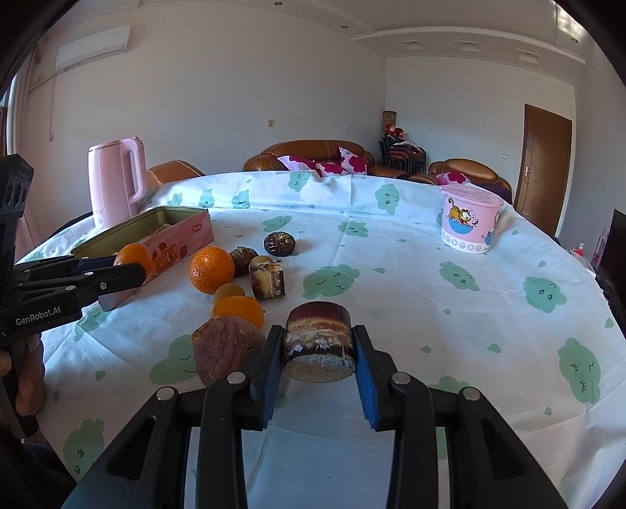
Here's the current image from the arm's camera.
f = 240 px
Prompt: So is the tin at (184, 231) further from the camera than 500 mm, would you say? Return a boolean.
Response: false

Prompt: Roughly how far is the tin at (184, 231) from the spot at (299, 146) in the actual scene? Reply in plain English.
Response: Straight-line distance, the tin at (184, 231) to the spot at (299, 146): 2764 mm.

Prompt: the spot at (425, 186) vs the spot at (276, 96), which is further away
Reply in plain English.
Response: Comparing the spot at (276, 96) and the spot at (425, 186), the more distant object is the spot at (276, 96).

